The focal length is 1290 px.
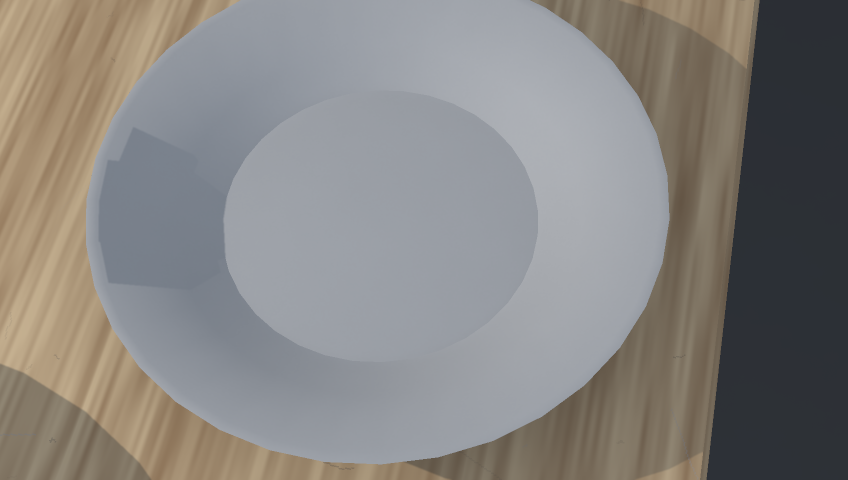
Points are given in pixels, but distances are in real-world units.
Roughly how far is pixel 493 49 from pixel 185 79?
100 millimetres

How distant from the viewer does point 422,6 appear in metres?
0.426

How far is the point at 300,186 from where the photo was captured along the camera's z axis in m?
0.407

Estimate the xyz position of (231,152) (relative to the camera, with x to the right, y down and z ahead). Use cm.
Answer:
(-6.1, -2.8, 41.2)

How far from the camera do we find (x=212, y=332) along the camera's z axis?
374 mm

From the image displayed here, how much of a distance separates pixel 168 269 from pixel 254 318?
3.0 cm

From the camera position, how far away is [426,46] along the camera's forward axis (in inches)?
16.74

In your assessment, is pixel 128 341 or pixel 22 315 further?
pixel 22 315

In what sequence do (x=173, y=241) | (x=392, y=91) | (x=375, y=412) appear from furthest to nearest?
(x=392, y=91), (x=173, y=241), (x=375, y=412)

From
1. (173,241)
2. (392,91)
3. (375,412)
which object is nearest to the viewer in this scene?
(375,412)

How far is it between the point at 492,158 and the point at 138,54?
0.129 metres

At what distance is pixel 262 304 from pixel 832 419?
90.2 cm

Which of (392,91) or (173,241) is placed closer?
(173,241)

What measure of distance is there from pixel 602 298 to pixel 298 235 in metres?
0.096

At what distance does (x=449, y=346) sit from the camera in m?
0.377

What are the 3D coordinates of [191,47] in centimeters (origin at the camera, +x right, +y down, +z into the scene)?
(-7.5, -6.2, 41.5)

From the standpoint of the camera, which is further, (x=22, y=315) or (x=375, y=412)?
(x=22, y=315)

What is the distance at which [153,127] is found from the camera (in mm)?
404

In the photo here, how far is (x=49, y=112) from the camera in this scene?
0.429m

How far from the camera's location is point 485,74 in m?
0.420

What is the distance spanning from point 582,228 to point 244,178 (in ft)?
0.354

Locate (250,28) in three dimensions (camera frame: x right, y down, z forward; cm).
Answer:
(-5.7, -6.9, 42.2)

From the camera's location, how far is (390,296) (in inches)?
15.21
